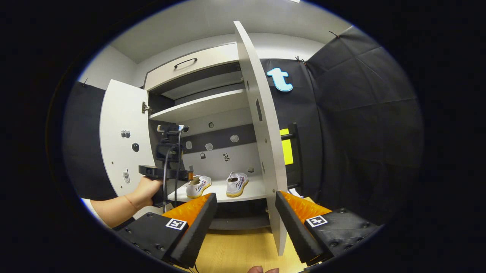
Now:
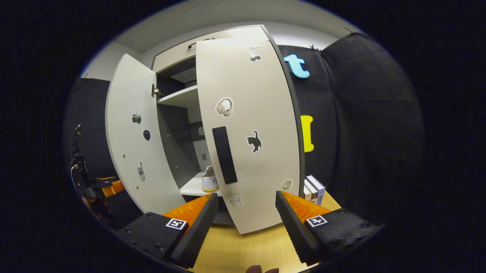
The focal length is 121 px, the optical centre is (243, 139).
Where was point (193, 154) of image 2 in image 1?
[181, 165]
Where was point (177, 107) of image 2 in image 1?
[167, 123]
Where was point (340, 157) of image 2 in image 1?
[326, 167]
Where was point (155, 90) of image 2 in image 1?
[147, 107]
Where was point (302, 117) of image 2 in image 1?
[283, 131]
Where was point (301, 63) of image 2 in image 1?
[285, 76]
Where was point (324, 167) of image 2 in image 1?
[311, 177]
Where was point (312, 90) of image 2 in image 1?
[295, 103]
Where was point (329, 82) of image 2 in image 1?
[313, 93]
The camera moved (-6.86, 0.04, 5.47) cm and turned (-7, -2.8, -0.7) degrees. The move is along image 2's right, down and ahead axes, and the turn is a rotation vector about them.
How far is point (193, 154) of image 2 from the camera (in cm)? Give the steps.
Same point in image 1: (181, 165)
Lens distortion: too large to triangulate
Estimated depth ≈ 66.2 cm
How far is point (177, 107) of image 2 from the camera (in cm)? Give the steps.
Same point in image 1: (167, 123)
Lens distortion: too large to triangulate
Estimated depth ≈ 56.3 cm
